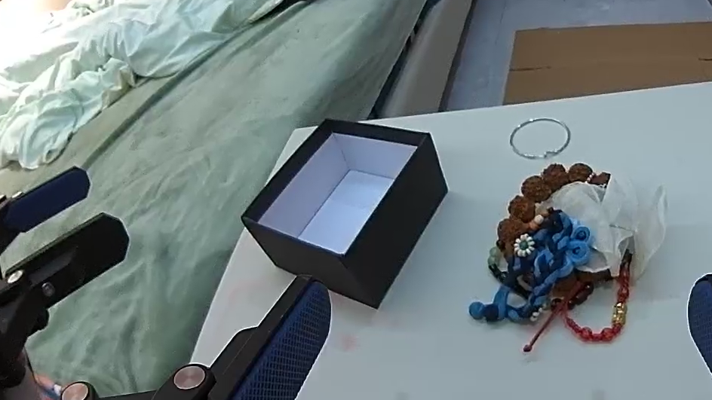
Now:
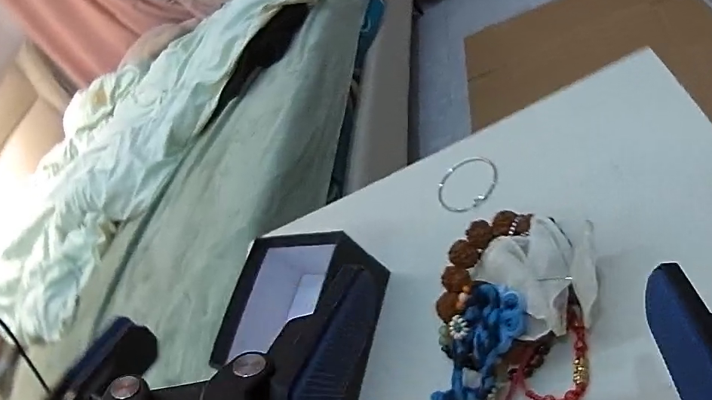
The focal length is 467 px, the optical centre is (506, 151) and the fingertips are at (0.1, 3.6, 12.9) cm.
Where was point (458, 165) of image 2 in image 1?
[533, 120]
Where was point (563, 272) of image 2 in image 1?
[629, 225]
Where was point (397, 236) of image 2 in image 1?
[463, 161]
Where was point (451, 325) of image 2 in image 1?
[516, 242]
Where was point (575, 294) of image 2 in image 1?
[633, 247]
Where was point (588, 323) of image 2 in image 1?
[636, 275]
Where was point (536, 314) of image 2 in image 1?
[602, 250]
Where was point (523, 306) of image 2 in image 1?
[591, 241]
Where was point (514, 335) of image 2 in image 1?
[576, 263]
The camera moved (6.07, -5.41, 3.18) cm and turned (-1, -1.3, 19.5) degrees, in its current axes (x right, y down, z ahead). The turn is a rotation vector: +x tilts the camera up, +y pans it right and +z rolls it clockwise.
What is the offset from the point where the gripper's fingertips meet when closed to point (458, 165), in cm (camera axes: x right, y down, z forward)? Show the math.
Same point in image 1: (533, 120)
Lens distortion: small
Without the rotation = (533, 120) rotated by (1, 1.3, -19.5) degrees = (530, 103)
Shift in x = 530 - 458 = 72 px
Pixels from centre = 530 - 506 = 24 px
Depth = (focal length * move right - pixels from centre * move ahead) / shift = (467 * 6.07 - 24 * 3.18) / 72 = (2834.69 - 76.32) / 72 = 2758.37 / 72 = 38.3 cm
Right of the camera = (x - centre x) * depth / focal length = (458 - 506) * 38.3 / 467 = -3.9 cm
Down from the camera = (y - centre y) * depth / focal length = (165 - 151) * 38.3 / 467 = 1.1 cm
From the fingertips = (right, down, depth) - fingertips = (-3.9, 1.1, 38.3) - (0.1, 3.6, 12.9) = (-4.0, -2.5, 25.4) cm
Between the fingers? no
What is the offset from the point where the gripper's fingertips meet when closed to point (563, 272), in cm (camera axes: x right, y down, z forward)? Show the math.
Same point in image 1: (629, 225)
Lens distortion: small
Without the rotation = (629, 225) rotated by (1, 1.3, -19.5) degrees = (656, 170)
Shift in y = 170 - 272 = -102 px
Pixels from centre = 170 - 151 = 19 px
Depth = (focal length * move down - pixels from centre * move ahead) / shift = (467 * (-5.41) - 19 * 3.18) / (-102) = (-2526.47 - 60.42) / (-102) = -2586.89 / (-102) = 25.4 cm
Right of the camera ~ 3.2 cm
Down from the camera ~ 6.8 cm
From the fingertips = (right, down, depth) - fingertips = (3.2, 6.8, 25.4) - (0.1, 3.6, 12.9) = (3.1, 3.2, 12.5) cm
Between the fingers? no
